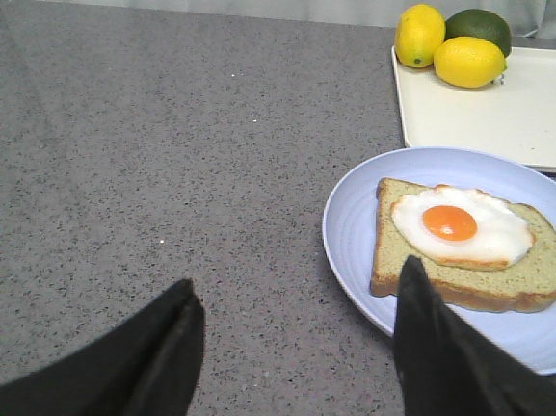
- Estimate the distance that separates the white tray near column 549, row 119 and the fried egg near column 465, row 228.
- 10.6 in
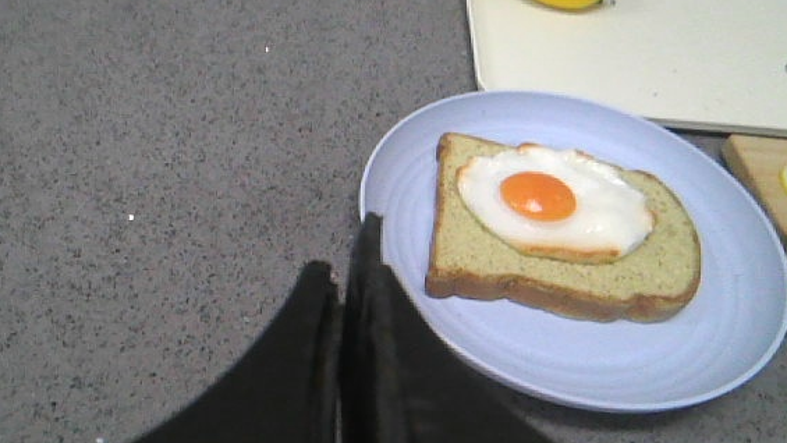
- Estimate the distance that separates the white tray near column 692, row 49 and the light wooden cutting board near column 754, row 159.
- 6.1 in
